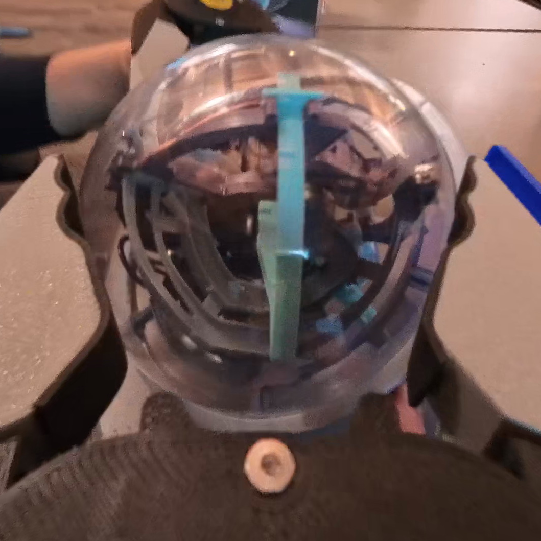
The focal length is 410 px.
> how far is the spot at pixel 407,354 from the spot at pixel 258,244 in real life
6.3 centimetres
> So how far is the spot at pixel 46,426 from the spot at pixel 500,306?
7.7 centimetres
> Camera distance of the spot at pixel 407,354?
14.1 centimetres
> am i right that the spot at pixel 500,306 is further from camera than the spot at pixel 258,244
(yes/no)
No
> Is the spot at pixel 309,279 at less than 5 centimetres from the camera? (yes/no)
No
